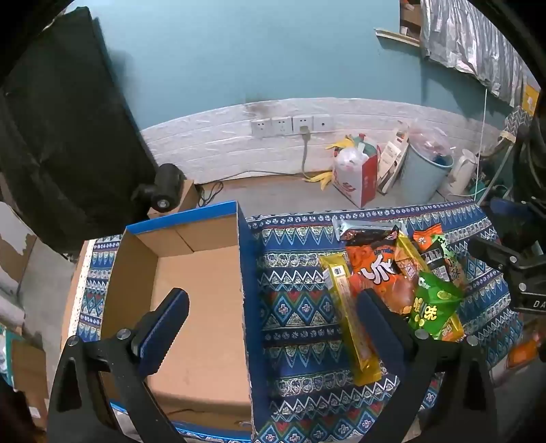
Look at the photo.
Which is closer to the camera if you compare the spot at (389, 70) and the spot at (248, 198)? the spot at (389, 70)
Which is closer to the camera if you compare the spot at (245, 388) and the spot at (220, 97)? the spot at (245, 388)
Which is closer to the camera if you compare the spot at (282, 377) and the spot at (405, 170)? the spot at (282, 377)
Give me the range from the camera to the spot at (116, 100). 0.534m
